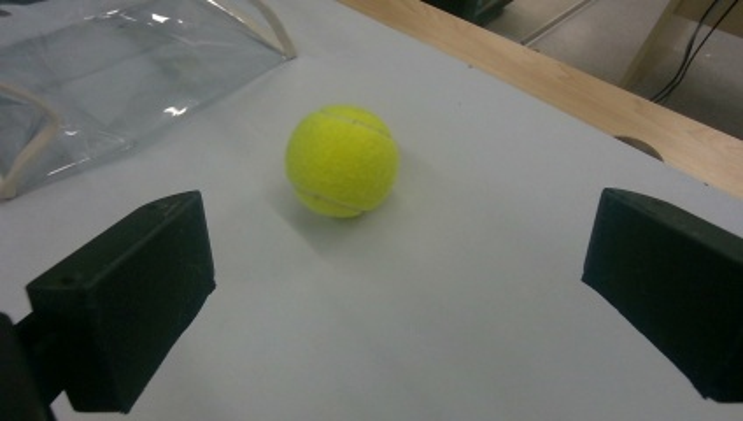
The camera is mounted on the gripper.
Can the hand, opened 40mm, get around the yellow-green tennis ball at x=342, y=149?

no

Depth of the yellow-green tennis ball at x=342, y=149 from the viewer? No need to be exact.

That's 205mm.

